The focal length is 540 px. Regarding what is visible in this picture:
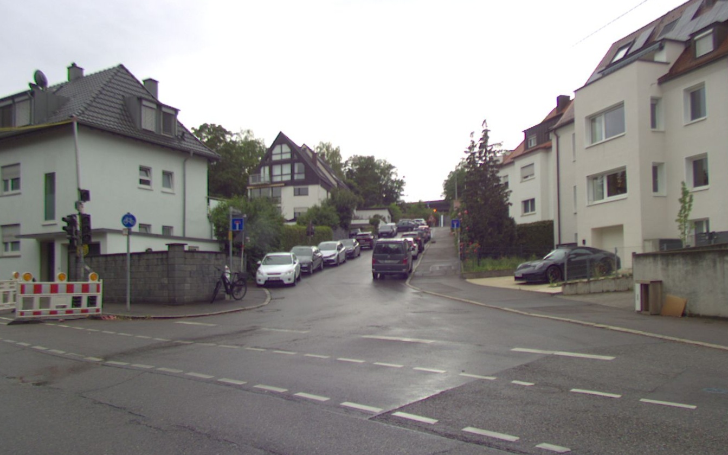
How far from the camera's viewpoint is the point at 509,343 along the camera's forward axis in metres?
9.17

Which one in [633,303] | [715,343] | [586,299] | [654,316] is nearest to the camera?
[715,343]

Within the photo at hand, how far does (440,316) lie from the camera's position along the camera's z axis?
13603mm

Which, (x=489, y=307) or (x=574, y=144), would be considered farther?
(x=574, y=144)

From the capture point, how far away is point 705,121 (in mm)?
23574

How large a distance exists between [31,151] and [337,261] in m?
18.1

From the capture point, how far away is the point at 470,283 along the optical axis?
969 inches

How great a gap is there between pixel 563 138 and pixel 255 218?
741 inches

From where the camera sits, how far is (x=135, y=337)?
11.4 m

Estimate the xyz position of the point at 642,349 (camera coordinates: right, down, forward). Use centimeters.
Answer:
(420, 179, 811)

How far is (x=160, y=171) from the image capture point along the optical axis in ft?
93.6

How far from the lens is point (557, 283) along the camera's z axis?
20870 millimetres

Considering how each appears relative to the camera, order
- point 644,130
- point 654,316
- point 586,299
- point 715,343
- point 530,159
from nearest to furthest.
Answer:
point 715,343 < point 654,316 < point 586,299 < point 644,130 < point 530,159

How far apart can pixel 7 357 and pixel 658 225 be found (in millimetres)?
25433

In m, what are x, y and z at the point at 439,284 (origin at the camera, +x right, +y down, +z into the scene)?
(3.48, 2.60, 24.94)

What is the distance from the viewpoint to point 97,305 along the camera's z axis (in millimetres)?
17491

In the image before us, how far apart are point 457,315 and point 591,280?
28.3 ft

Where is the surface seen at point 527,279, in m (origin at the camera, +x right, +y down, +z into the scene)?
(6.41, 2.00, 21.15)

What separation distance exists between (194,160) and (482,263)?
1681 cm

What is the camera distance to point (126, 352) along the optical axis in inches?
376

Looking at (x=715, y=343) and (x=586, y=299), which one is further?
(x=586, y=299)

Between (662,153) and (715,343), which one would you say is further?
(662,153)

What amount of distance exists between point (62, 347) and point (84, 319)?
5979 mm
